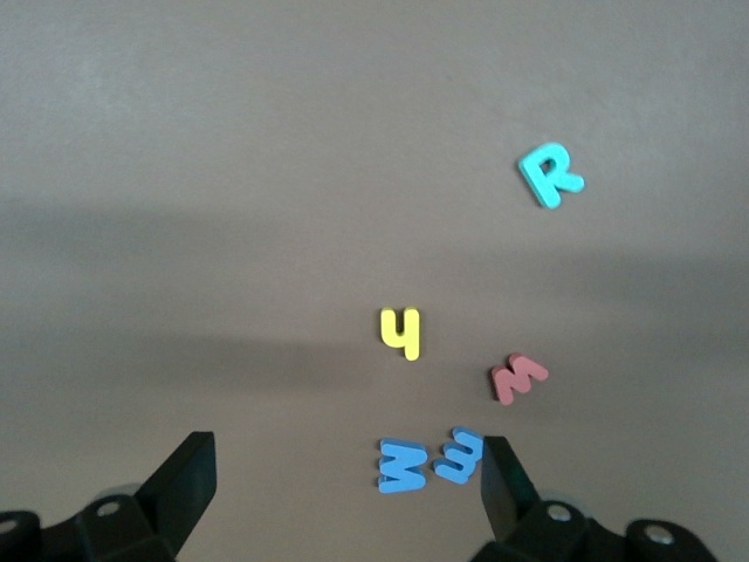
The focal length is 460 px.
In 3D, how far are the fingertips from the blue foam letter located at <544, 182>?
roughly 19.0 cm

